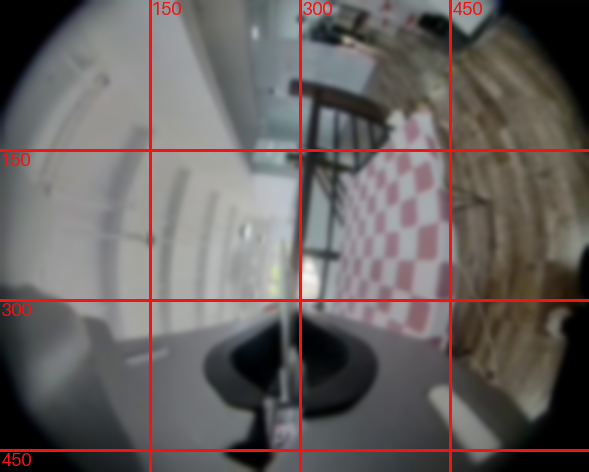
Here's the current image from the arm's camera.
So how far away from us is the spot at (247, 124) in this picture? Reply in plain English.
Approximately 2.58 meters.
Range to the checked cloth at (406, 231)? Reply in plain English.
Depth: 0.35 meters.
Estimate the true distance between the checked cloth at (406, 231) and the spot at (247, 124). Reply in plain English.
About 3.73 meters.
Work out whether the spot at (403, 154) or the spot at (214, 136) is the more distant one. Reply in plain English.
The spot at (214, 136), it's more distant.
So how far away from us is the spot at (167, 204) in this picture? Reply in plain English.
Maybe 2.39 meters.
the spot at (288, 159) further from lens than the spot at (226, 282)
No.
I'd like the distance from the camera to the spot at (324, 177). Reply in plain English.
It's roughly 2.52 meters from the lens.
